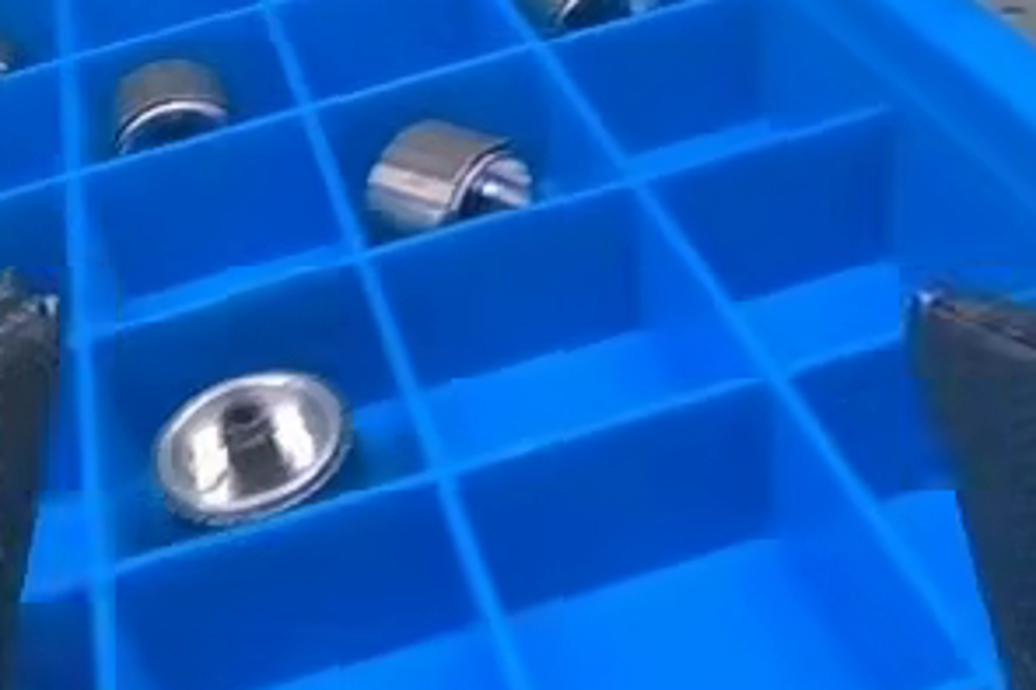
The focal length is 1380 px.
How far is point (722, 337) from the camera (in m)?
0.221
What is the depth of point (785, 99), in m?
0.295
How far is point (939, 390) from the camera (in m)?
0.101
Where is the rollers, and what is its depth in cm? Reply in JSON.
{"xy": [253, 439], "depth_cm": 23.3}
